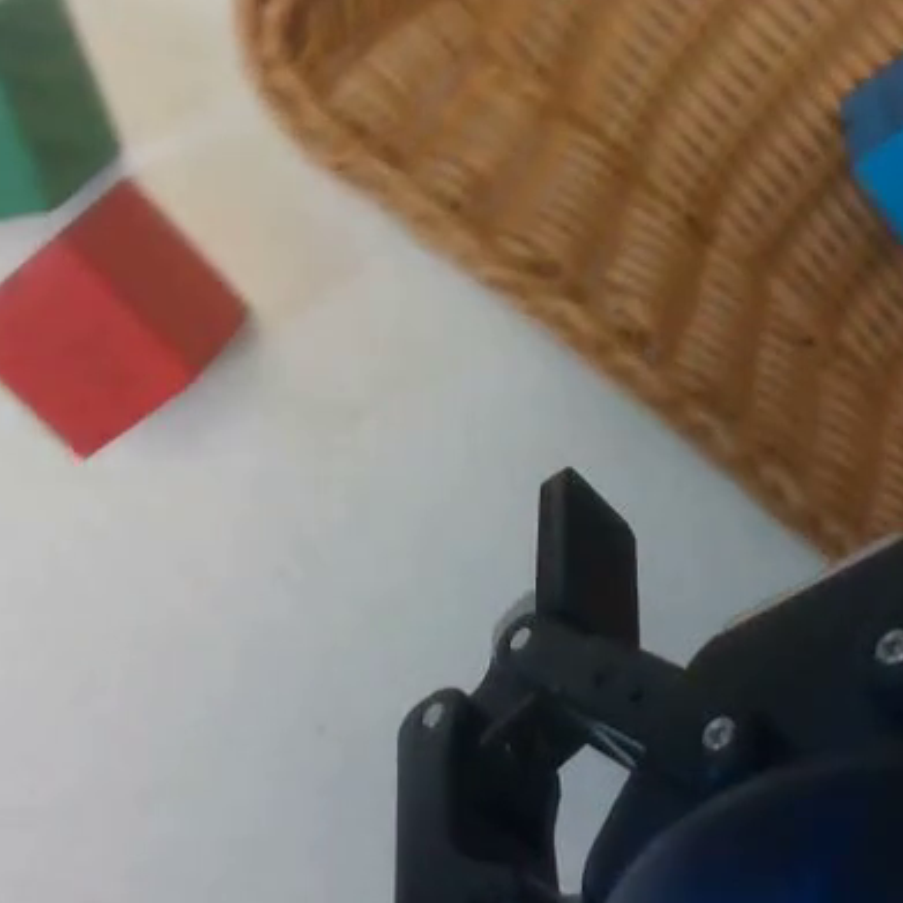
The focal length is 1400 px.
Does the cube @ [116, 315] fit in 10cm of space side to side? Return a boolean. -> true
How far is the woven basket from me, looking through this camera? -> 37.3cm
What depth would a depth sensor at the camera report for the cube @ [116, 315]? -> 37.9cm
